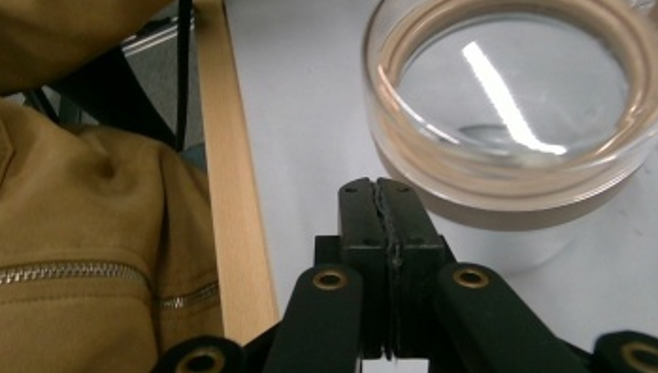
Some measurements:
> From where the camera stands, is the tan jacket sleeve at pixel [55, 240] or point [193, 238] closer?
the tan jacket sleeve at pixel [55, 240]
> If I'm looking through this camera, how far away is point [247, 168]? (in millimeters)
240 millimeters
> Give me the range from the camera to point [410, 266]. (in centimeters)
7.5 centimeters
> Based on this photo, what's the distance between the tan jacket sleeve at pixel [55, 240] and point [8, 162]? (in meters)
0.059 meters
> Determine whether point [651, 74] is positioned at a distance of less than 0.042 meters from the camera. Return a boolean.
false
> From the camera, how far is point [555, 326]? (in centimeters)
16.5 centimeters
